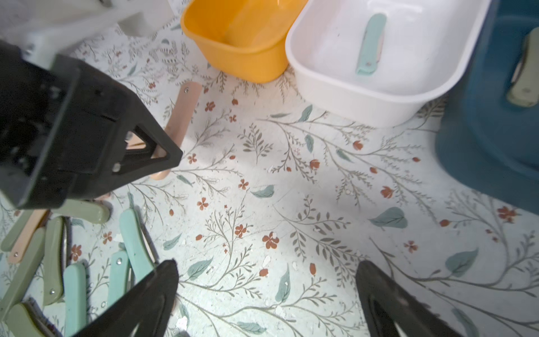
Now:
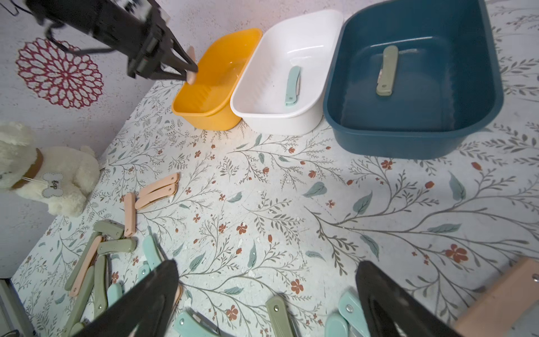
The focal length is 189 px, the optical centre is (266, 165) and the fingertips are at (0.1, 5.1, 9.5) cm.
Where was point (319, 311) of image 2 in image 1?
out of view
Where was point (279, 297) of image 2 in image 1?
out of view
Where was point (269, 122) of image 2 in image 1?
[334, 93]
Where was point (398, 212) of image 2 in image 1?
[516, 291]
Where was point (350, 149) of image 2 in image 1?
[453, 173]
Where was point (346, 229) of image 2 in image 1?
[431, 292]
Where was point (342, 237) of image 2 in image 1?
[425, 302]
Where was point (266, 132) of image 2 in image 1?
[320, 105]
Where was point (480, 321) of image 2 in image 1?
out of view
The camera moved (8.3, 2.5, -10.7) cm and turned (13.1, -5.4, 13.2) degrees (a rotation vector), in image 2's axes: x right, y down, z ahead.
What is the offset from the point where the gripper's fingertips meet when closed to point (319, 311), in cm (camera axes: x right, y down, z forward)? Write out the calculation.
In image 1: out of view, so can't triangulate
Depth by eye: about 20.5 cm
Right of the camera: about 5.7 cm
Down from the camera: about 14.8 cm
Offset = (right, down, depth) - fingertips = (5.7, 14.8, 20.5) - (0.1, 5.1, 9.5) = (5.6, 9.7, 11.0) cm
Between the fingers? no
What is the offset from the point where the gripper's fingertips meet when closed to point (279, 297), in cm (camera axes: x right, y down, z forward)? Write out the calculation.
In image 1: out of view, so can't triangulate
Depth by eye: about 21.9 cm
Right of the camera: about 1.5 cm
Down from the camera: about 14.3 cm
Offset = (right, down, depth) - fingertips = (1.5, 14.3, 21.9) - (0.1, 5.1, 9.5) = (1.4, 9.2, 12.4) cm
Between the fingers? no
